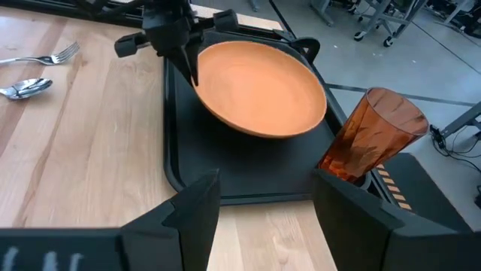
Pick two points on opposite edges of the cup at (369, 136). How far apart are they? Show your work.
Actual size ≈ 7.3 cm
Edges: (346, 121), (394, 154)
Size in pixels = √((394 − 346)² + (154 − 121)²) = 58 px
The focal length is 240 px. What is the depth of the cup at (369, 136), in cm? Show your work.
Distance from the camera = focal length × actual size ÷ size in pixels = 240 × 7.3 ÷ 58 = 30.2 cm
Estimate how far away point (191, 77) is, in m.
0.38
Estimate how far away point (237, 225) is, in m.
0.32
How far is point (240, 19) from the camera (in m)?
0.70
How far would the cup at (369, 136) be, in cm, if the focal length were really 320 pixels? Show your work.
Distance from the camera = focal length × actual size ÷ size in pixels = 320 × 7.3 ÷ 58 = 40.3 cm
